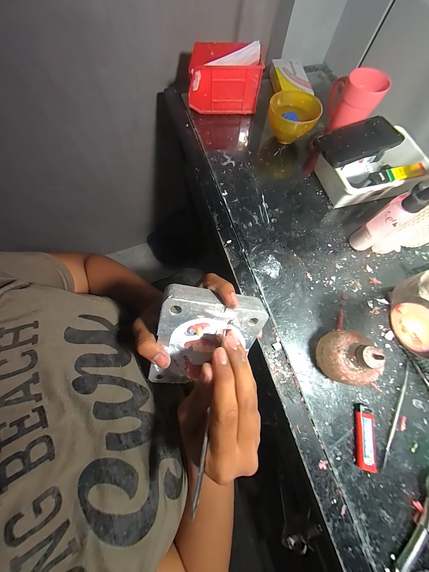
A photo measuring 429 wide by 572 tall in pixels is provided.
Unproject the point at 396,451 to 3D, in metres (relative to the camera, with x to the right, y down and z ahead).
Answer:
(0.257, 0.234, 0.266)

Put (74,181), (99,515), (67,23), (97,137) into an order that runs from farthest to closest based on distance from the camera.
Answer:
(74,181) > (97,137) > (67,23) > (99,515)

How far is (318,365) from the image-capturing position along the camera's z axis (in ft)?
0.97

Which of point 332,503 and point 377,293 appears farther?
point 377,293

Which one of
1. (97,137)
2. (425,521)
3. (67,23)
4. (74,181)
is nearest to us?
(425,521)

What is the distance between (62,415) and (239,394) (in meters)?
0.16

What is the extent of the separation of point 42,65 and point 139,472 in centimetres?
78.9

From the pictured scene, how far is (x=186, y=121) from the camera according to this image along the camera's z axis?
0.46m

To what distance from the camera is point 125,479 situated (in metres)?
0.18

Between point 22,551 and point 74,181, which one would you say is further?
point 74,181

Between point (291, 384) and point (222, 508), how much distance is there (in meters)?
0.18

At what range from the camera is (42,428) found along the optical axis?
0.15 metres

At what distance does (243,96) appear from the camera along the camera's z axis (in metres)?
0.44

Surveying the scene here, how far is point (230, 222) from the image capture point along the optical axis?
0.39 metres

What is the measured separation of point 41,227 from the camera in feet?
2.45

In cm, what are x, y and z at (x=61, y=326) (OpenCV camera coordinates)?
(-16.8, 4.4, 20.8)

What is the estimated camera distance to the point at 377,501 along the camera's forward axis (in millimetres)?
249

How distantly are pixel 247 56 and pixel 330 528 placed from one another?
0.80 metres

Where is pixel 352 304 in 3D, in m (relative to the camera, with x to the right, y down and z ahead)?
(0.244, 0.033, 0.334)

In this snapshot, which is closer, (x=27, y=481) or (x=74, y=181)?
(x=27, y=481)

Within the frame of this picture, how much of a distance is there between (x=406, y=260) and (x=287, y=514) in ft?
1.69

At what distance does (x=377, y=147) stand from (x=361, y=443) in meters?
0.50

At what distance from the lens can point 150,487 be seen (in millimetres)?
188
